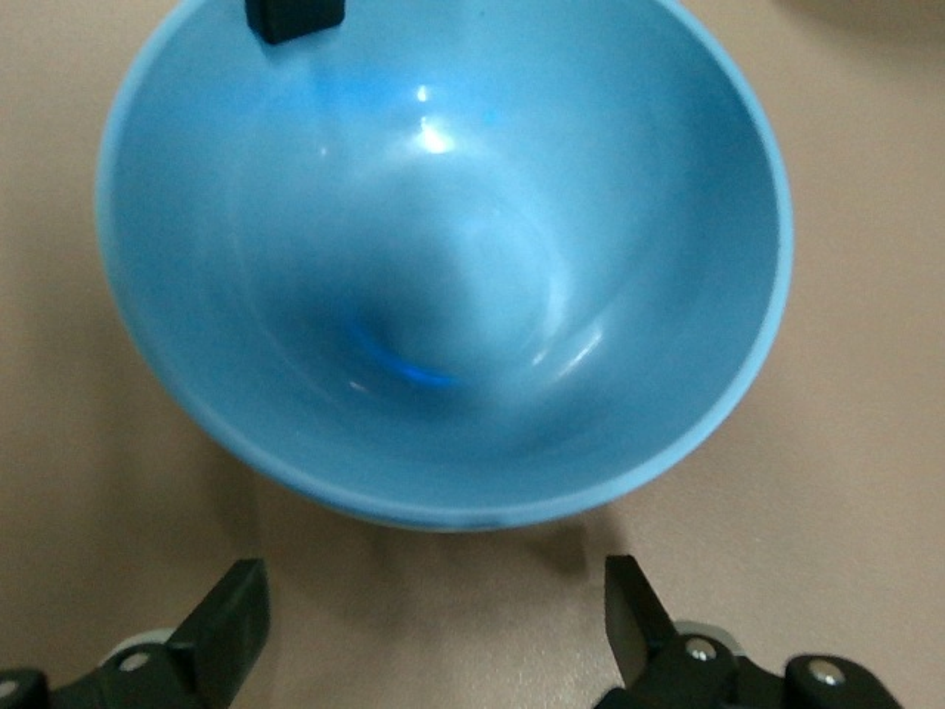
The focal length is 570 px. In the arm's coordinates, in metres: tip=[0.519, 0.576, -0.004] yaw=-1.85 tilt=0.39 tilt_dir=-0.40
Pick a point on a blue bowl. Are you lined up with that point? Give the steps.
Blue bowl: pixel (451, 257)
Going straight down, the gripper lands at: (438, 564)
Gap right in the image ≈ 0.003 m
Gap up in the image ≈ 0.090 m
Image right, in the arm's axes = (cos(yaw), sin(yaw)) = (cos(-1.85), sin(-1.85)) = (-0.276, -0.961)
Image up, in the arm's axes = (-sin(yaw), cos(yaw)) = (0.961, -0.276)
Move = gap right × image right + gap up × image up = 0.003 × (-0.276, -0.961) + 0.090 × (0.961, -0.276) = (0.086, -0.028) m
Target = tip + move = (0.519, 0.576) + (0.086, -0.028) = (0.605, 0.548) m
Distance to move = √(0.086² + (-0.028)²) = 0.090 m
Lined up (within 0.02 m)? 0.090 ≥ 0.02, so no
